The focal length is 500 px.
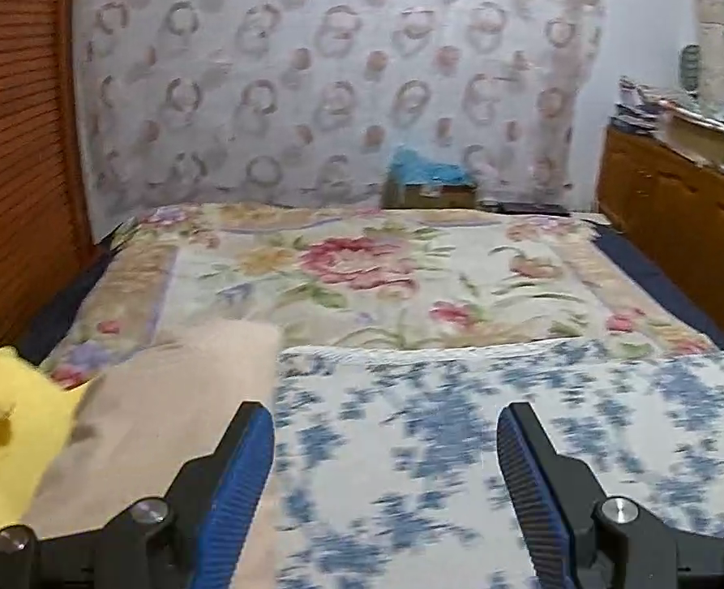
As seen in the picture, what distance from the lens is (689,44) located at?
187.7 cm

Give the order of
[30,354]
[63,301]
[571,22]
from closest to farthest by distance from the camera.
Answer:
[30,354], [63,301], [571,22]

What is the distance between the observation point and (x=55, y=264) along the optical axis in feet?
3.194

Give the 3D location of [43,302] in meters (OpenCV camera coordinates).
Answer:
(-0.683, 0.020, 0.913)

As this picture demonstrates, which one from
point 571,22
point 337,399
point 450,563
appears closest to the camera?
point 450,563

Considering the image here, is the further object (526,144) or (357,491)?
(526,144)

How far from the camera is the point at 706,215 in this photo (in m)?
1.467

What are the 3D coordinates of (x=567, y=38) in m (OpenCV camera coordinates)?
(0.873, -1.099, 1.811)

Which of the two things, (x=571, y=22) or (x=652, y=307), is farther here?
(x=571, y=22)

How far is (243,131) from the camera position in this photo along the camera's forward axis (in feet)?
6.323

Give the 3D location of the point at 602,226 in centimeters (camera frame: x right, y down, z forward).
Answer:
(78.2, -21.9, 148.5)

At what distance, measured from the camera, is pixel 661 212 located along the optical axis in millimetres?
1742

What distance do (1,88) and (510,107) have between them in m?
1.881

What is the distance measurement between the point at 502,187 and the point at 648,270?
98.2 centimetres

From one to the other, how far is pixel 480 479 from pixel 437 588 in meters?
0.086

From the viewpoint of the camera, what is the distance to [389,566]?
24.1 centimetres

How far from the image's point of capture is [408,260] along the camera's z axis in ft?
4.026

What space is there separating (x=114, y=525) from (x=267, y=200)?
2.082 metres

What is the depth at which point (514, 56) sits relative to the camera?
186.8cm

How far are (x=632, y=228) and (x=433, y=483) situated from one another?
207.2 centimetres

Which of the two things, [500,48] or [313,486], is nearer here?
[313,486]

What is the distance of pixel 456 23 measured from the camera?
1810mm

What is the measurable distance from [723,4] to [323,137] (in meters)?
1.888
